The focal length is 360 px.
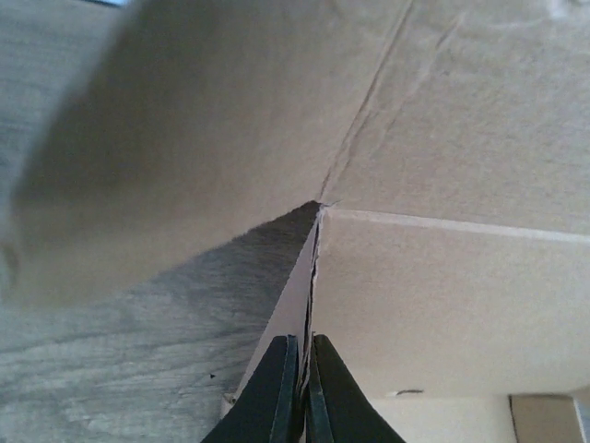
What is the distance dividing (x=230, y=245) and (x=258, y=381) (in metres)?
0.27

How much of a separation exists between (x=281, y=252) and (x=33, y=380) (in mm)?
212

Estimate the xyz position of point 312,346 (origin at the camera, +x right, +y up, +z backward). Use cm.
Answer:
(0.3, -2.8, -8.4)

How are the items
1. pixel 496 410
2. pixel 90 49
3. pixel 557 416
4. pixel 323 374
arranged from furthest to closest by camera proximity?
pixel 90 49, pixel 496 410, pixel 557 416, pixel 323 374

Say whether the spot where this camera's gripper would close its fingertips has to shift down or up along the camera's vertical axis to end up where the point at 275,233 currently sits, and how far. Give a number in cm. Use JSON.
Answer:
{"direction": "up", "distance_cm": 2.6}

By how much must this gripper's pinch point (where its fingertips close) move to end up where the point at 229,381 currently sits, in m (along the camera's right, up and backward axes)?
(-0.056, -0.090, -0.191)

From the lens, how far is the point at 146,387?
269mm

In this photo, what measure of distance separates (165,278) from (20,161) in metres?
0.17

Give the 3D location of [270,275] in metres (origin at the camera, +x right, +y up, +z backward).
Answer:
(-0.026, -0.047, -0.334)

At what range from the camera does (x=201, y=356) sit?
28.8 centimetres

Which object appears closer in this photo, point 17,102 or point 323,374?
point 323,374

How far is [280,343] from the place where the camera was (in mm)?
86

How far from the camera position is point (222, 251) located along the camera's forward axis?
1.078 ft

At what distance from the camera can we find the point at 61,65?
36.8 cm

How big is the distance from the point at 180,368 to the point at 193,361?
11 millimetres

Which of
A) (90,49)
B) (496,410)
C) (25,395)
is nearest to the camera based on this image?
(25,395)

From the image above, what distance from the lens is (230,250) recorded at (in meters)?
0.33

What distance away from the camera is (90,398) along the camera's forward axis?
257 millimetres

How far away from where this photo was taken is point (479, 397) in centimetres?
32.5

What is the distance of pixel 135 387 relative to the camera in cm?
26.7

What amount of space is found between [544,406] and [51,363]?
0.40 m

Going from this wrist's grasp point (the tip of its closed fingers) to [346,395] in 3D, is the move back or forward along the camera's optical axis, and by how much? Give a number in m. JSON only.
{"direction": "back", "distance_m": 0.033}

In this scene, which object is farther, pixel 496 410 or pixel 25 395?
pixel 496 410

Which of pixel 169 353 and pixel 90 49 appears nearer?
pixel 169 353

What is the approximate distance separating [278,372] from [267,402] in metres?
0.01

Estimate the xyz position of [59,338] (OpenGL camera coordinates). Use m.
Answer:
(-0.179, -0.085, -0.267)

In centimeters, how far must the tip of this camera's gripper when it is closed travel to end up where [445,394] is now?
27.5
